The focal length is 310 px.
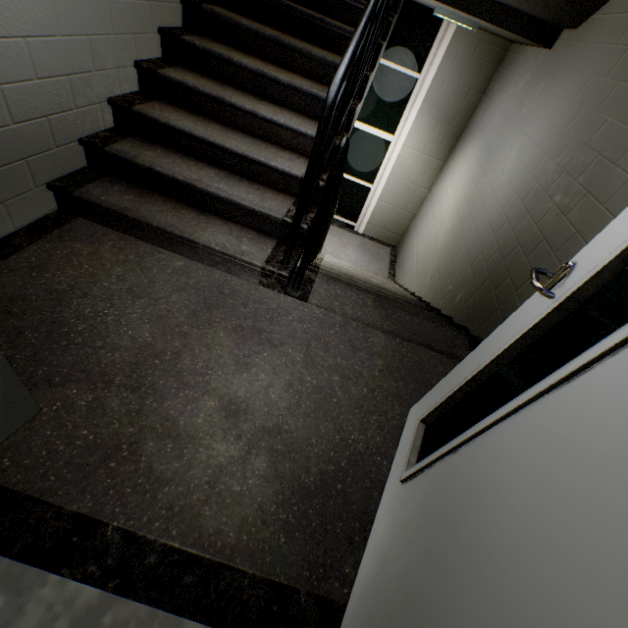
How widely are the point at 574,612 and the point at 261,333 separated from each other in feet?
4.96

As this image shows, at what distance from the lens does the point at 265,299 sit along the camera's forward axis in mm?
1941

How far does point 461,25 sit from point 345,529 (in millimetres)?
4892

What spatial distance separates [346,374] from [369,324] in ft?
1.51

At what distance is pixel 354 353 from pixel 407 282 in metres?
3.30

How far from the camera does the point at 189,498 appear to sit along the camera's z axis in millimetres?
1148

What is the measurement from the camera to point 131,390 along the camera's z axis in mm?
1351

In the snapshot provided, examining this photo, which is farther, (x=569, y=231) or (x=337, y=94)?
(x=569, y=231)

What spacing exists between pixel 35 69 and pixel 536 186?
10.6ft

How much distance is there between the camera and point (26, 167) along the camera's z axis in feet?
5.54

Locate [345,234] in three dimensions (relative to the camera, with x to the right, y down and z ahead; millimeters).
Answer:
(639, -1602, 6289)

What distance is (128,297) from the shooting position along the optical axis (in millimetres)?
1665

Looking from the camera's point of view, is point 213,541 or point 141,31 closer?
point 213,541

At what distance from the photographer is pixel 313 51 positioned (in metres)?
2.34

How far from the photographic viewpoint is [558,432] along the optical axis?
627 mm

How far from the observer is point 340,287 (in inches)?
87.8

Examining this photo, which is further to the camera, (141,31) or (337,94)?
(141,31)

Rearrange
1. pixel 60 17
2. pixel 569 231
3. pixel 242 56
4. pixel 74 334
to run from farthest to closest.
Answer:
pixel 242 56 → pixel 569 231 → pixel 60 17 → pixel 74 334

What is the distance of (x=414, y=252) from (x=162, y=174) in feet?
13.3

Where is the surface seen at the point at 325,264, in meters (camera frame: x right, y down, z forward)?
(0.13, -0.56, 3.58)

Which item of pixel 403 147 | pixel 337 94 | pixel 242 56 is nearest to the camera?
pixel 337 94

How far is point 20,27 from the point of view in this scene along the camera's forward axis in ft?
4.69

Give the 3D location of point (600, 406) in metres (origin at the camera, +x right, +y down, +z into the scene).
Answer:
(0.52, 0.17, 0.57)
